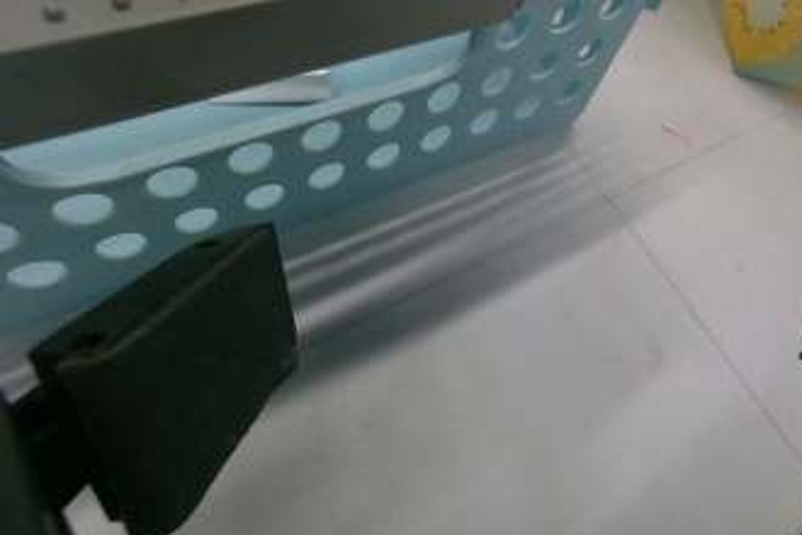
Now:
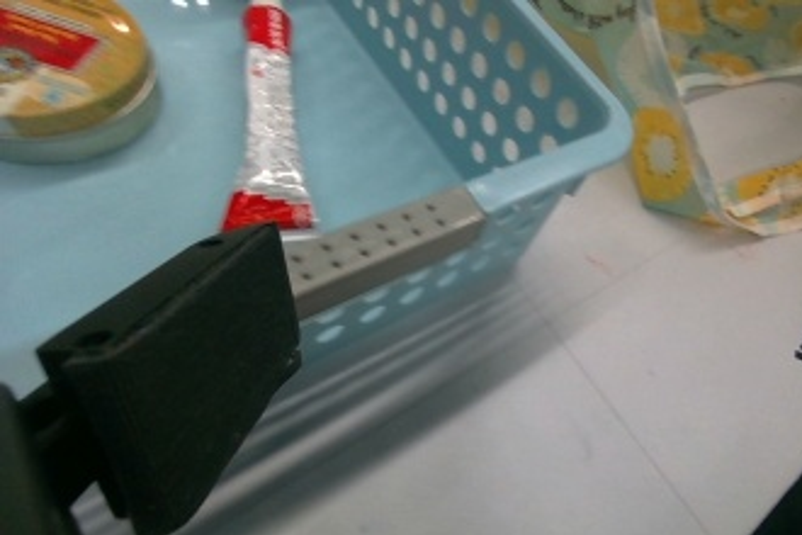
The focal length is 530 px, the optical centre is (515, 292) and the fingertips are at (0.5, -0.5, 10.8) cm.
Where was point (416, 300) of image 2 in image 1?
[443, 147]
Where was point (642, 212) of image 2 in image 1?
[734, 79]
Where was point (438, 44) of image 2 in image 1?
out of view
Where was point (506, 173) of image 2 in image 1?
out of view
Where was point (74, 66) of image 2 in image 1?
out of view
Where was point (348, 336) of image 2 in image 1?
[354, 189]
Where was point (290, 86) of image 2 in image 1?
out of view
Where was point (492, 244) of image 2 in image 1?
[544, 74]
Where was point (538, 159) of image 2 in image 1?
out of view
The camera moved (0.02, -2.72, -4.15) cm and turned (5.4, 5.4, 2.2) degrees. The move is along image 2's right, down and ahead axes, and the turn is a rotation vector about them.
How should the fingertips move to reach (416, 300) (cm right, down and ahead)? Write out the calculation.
Same point in image 1: (443, 147)
Lens distortion: small
Corrected for the turn = (443, 147) rotated by (-5.4, -5.4, -2.2) degrees = (389, 201)
Disparity in y = 201 - 300 = -99 px
Pixels from centre = 201 - 292 = -91 px
Depth = (focal length × move down - pixels from centre × move ahead) / disparity = (530 × (-2.72) - (-91) × (-4.15)) / (-99) = (-1441.6 - 377.65) / (-99) = -1819.25 / (-99) = 18.4 cm
Right of the camera = (x - centre x) × depth / focal length = (416 - 515) × 18.4 / 530 = -3.4 cm
Down from the camera = (y - centre y) × depth / focal length = (300 - 292) × 18.4 / 530 = 0.3 cm
Offset = (right, down, depth) - fingertips = (-3.4, 0.3, 18.4) - (0.5, -0.5, 10.8) = (-3.9, 0.8, 7.6) cm
Would the fingertips close on that exact spot? no
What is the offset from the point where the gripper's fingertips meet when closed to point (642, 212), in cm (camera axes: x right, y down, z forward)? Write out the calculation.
Same point in image 1: (734, 79)
Lens distortion: small
Corrected for the turn = (734, 79) rotated by (-5.4, -5.4, -2.2) degrees = (665, 134)
Disparity in y = 134 - 212 = -78 px
Pixels from centre = 134 - 292 = -158 px
Depth = (focal length × move down - pixels from centre × move ahead) / disparity = (530 × (-2.72) - (-158) × (-4.15)) / (-78) = (-1441.6 - 655.7) / (-78) = -2097.3 / (-78) = 26.9 cm
Right of the camera = (x - centre x) × depth / focal length = (642 - 515) × 26.9 / 530 = 6.4 cm
Down from the camera = (y - centre y) × depth / focal length = (212 - 292) × 26.9 / 530 = -4.1 cm
Offset = (right, down, depth) - fingertips = (6.4, -4.1, 26.9) - (0.5, -0.5, 10.8) = (5.9, -3.6, 16.1) cm
Would the fingertips close on that exact spot? no
